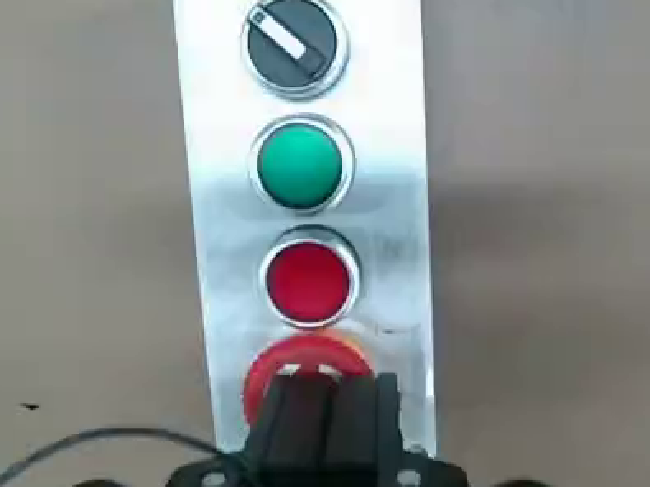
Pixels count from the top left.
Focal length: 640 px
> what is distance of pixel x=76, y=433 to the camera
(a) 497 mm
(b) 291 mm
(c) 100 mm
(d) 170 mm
b
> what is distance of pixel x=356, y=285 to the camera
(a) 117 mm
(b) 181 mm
b
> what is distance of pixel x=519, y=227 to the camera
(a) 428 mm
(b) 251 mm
b
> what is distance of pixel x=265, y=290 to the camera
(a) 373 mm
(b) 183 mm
b
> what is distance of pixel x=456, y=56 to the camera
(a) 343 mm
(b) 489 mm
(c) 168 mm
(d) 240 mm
d
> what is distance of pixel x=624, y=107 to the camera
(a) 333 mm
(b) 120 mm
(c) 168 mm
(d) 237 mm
d
